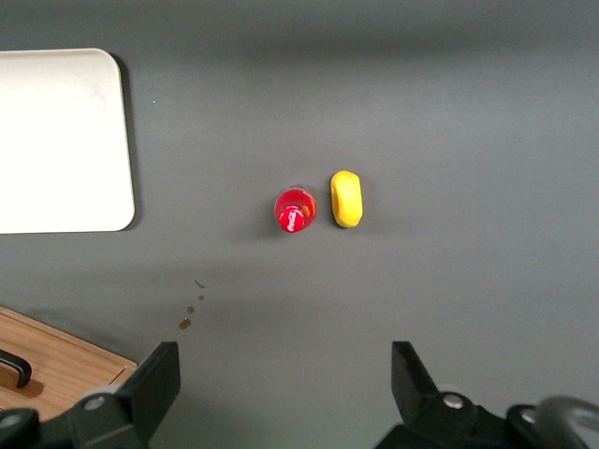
<question>In a straight line, how far is the bottle at (296, 203) from the fingertips in mm? Roughly is fine. Leave out the unit.</question>
<answer>256</answer>
